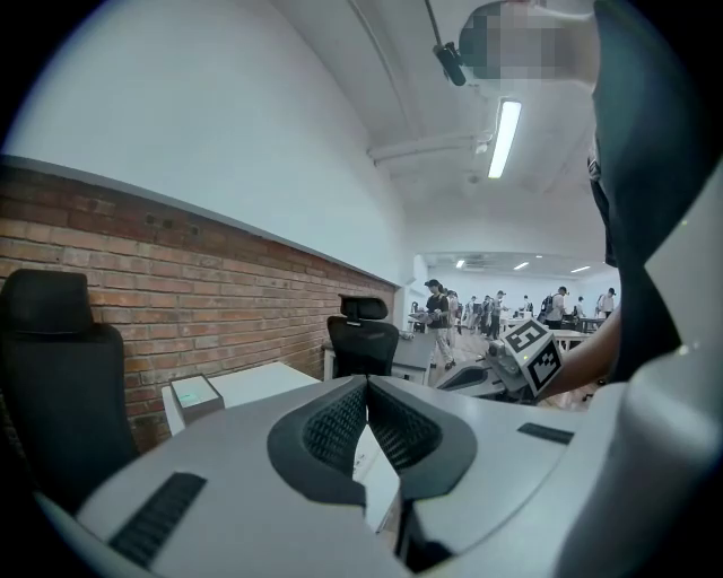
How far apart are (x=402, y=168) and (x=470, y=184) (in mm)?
1257

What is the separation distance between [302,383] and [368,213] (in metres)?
1.692

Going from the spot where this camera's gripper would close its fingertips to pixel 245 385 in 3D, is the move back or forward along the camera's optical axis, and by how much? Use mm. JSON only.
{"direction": "forward", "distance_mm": 483}

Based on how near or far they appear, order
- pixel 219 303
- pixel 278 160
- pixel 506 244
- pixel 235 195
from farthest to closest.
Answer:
pixel 506 244, pixel 278 160, pixel 219 303, pixel 235 195

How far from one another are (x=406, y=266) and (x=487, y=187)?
2.320m

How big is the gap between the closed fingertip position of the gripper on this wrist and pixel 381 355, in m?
0.991

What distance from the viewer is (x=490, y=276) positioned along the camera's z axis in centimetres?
482.1

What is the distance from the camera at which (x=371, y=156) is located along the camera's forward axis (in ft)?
5.670

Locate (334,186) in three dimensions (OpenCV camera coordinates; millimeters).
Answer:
(-230, -822, 1201)

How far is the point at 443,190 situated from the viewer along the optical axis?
109.91 inches

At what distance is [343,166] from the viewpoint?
1.284 m

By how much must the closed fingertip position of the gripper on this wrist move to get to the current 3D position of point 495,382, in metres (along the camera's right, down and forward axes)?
(0.191, 0.084, 0.094)

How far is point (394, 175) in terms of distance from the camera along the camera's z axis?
7.873ft

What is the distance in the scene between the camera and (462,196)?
2809 millimetres

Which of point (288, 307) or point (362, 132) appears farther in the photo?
point (362, 132)

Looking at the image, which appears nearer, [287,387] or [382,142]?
[287,387]

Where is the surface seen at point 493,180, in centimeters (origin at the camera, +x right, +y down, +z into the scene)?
(237.5, -207.0, 237.6)

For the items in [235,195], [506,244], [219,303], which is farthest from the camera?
[506,244]

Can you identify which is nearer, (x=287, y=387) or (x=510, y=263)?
(x=287, y=387)

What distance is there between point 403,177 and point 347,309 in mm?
2510

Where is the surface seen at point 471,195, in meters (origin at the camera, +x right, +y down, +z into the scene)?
(2.060, -1.851, 2.717)

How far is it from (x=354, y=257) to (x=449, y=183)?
249.4 centimetres

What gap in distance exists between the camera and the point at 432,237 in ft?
9.955

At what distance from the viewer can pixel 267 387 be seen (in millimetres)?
616

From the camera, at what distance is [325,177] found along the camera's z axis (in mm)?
1090

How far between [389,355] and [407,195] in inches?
124.56

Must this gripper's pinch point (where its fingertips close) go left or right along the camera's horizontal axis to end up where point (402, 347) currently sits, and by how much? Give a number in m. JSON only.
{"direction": "right", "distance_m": 0.336}
